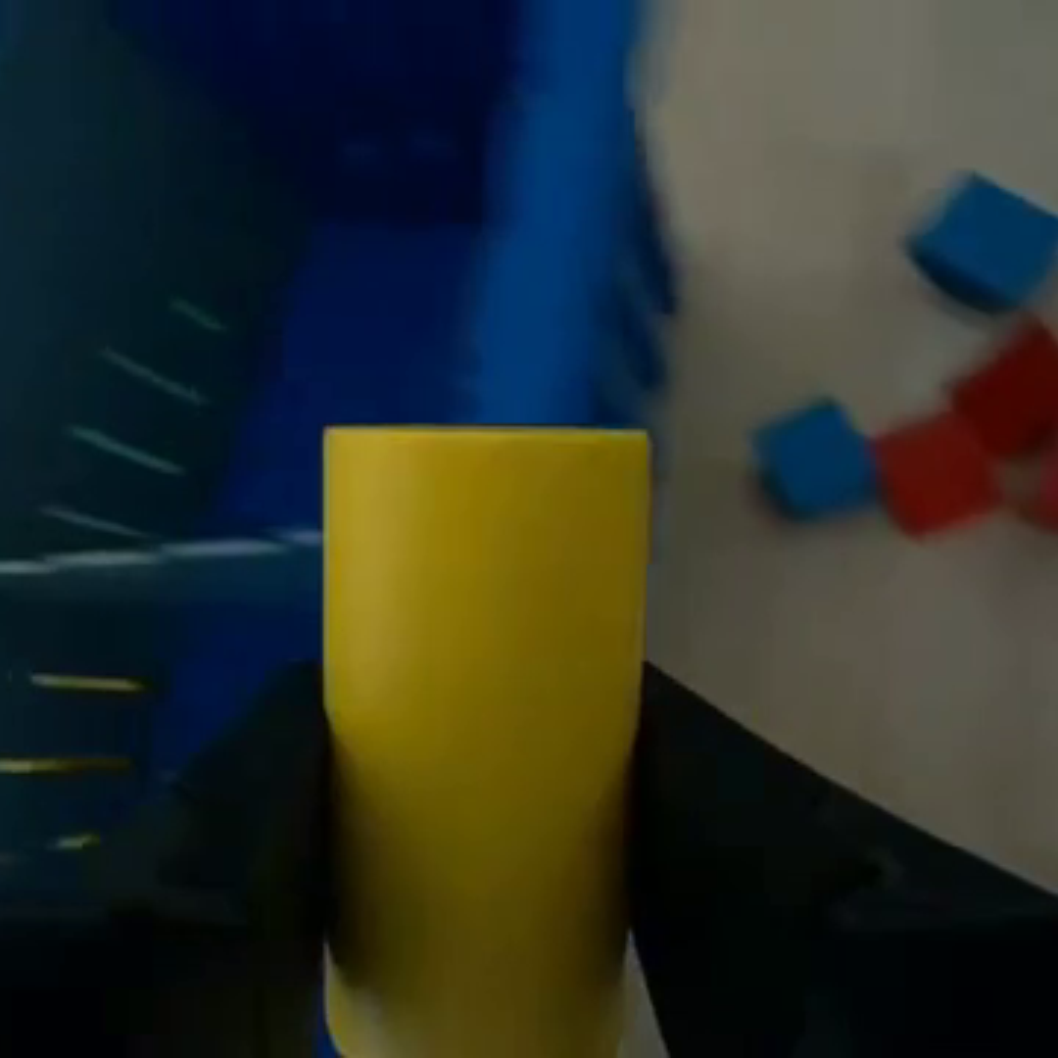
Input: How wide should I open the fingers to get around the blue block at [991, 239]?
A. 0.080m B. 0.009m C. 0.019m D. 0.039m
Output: D
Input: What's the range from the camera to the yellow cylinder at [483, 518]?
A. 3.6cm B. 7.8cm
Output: B
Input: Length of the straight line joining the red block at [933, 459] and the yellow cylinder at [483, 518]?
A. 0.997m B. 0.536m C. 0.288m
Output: C
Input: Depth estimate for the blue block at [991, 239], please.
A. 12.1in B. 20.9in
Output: A
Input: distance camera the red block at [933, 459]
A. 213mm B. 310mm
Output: B
